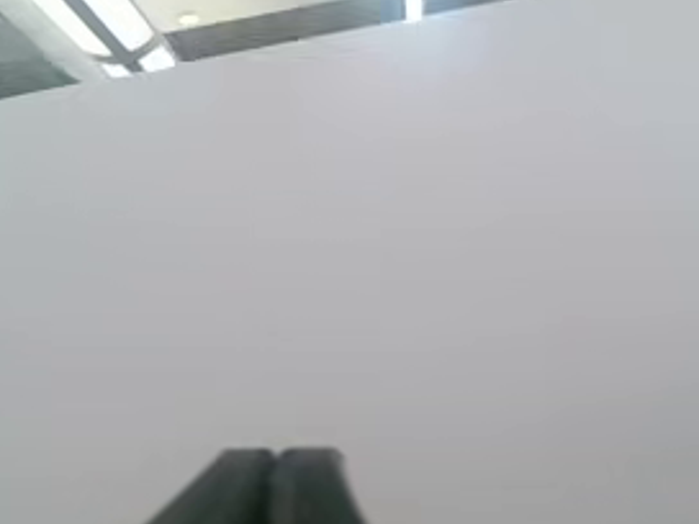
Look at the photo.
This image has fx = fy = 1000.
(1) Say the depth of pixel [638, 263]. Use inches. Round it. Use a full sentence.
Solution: The distance between the lens and pixel [638, 263] is 18 in.
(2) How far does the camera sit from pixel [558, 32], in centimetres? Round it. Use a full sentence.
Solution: Pixel [558, 32] has a depth from the camera of 48 cm.
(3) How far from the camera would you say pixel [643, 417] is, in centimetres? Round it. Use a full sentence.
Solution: In camera coordinates, pixel [643, 417] has a depth of 46 cm.
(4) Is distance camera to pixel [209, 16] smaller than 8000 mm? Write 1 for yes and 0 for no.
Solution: 1
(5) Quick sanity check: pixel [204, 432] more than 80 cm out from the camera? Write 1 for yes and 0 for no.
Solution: 0
